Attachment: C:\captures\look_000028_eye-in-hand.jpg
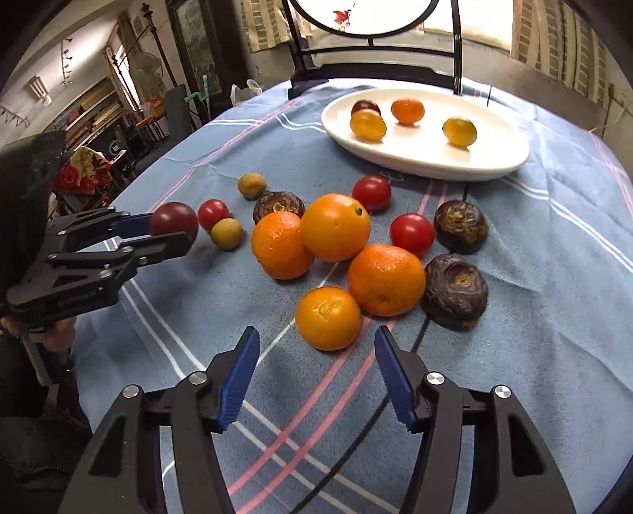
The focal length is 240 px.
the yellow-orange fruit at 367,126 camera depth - 9 in.
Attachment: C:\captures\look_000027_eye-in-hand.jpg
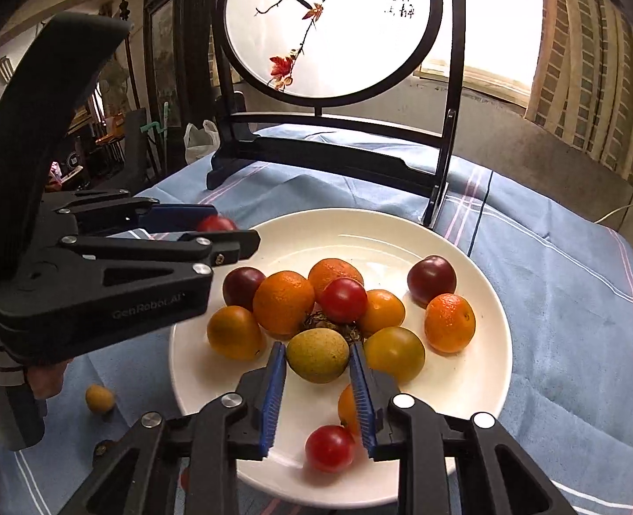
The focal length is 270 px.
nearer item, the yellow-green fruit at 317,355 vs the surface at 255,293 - The yellow-green fruit at 317,355.
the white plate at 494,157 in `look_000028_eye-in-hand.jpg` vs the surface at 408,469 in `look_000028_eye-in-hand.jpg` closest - The surface at 408,469 in `look_000028_eye-in-hand.jpg`.
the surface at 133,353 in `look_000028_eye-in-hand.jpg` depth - 6 in.
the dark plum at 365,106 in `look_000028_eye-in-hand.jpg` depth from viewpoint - 9 in.
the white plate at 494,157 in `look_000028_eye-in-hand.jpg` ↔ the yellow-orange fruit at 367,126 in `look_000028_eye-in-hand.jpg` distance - 6 in.
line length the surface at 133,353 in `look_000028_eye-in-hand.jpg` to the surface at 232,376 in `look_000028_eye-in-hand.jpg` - 6 in.
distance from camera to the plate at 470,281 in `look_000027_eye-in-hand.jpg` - 8 in.
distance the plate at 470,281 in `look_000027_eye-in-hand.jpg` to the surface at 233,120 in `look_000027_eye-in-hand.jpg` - 16 in.
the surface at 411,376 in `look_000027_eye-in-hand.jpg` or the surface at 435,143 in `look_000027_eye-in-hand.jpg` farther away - The surface at 435,143 in `look_000027_eye-in-hand.jpg`.
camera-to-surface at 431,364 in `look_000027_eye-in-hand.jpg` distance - 7 in.
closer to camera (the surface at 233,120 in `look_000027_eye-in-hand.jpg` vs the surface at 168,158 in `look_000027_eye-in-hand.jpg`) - The surface at 233,120 in `look_000027_eye-in-hand.jpg`.
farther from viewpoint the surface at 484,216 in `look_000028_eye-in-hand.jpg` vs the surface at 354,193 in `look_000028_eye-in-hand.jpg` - The surface at 354,193 in `look_000028_eye-in-hand.jpg`.
